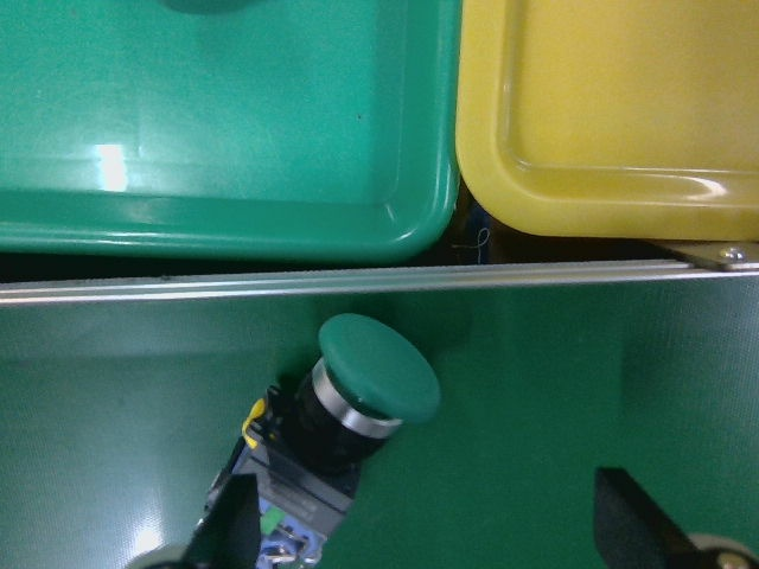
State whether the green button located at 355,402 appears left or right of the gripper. left
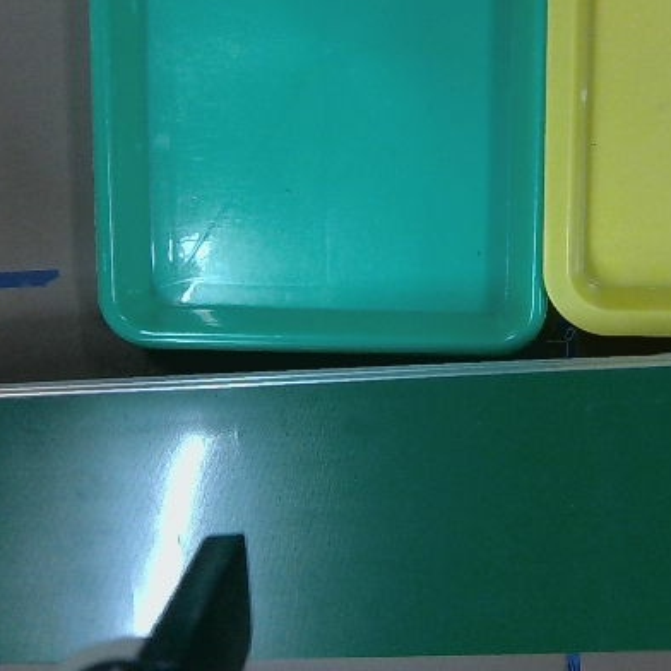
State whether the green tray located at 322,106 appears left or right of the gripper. left
